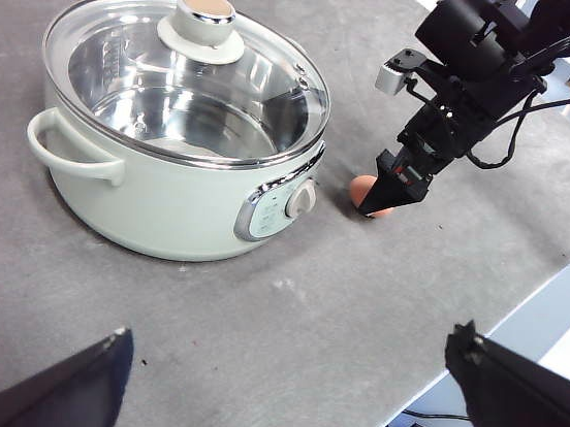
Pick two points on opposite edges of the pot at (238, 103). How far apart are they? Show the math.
Physical size ≈ 22.2 cm
Edge pixels: (47, 103), (322, 152)
Size in the image = √((322 - 47)² + (152 - 103)²) = 279 px
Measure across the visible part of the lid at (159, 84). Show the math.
Physical size ≈ 23.4 cm
Edge pixels: (55, 84), (324, 84)
Size in the image = 324 - 55 = 269 px
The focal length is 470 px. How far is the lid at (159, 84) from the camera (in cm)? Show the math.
Distance = focal length × physical size / size in the image = 470 × 23.4 / 269 = 40.9 cm
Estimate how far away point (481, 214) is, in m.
0.64
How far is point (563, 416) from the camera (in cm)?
8.6
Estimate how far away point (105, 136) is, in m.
0.33
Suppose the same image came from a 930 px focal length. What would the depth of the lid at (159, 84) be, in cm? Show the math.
Distance = focal length × physical size / size in the image = 930 × 23.4 / 269 = 80.9 cm
